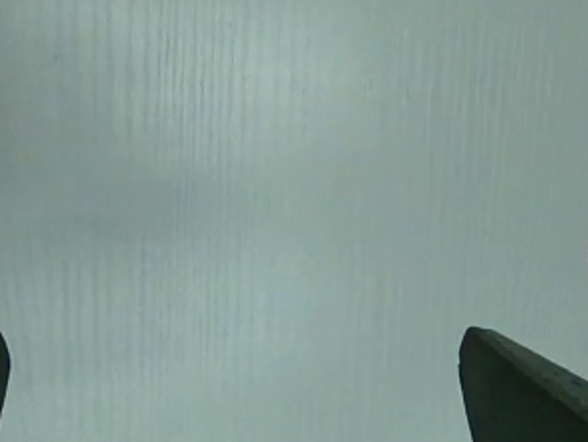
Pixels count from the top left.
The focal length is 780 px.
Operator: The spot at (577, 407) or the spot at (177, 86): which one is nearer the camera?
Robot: The spot at (577, 407).
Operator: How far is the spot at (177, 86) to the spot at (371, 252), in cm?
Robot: ~8.6cm.
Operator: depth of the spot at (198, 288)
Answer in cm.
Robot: ~24.2cm.
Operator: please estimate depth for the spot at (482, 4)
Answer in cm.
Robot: ~25.7cm.
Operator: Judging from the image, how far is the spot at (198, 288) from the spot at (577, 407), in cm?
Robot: ~15.4cm.
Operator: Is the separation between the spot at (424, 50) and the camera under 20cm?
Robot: No.
